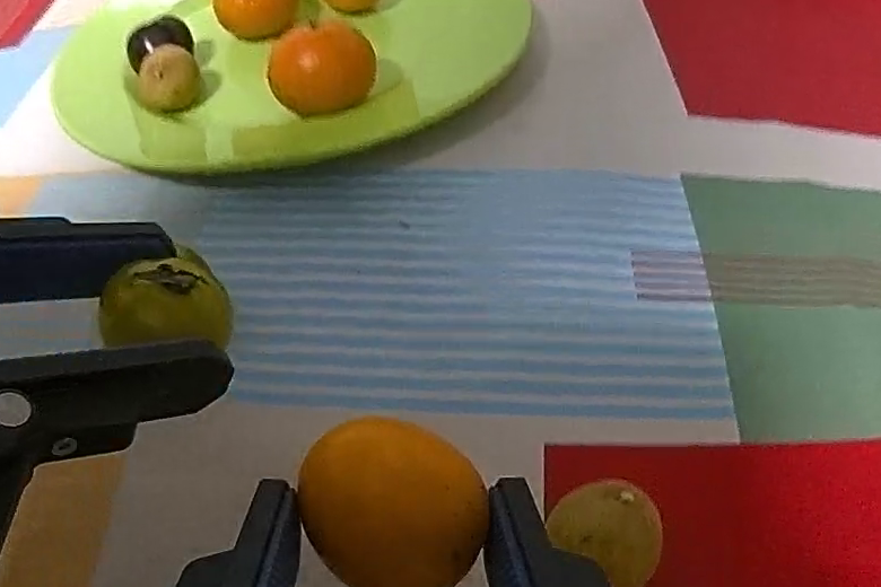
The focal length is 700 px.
Q: If a cursor that belongs on the orange at x=390, y=500 sat on the green fruit at x=157, y=296 instead, which way would it be off, right or left?
A: left
Q: With x growing to the right, is centre_x minus the green fruit at x=157, y=296's x greater than zero?
A: yes
Q: If the image is covered over from the top downward, is the green fruit at x=157, y=296 hidden before the orange at x=390, y=500?
A: yes
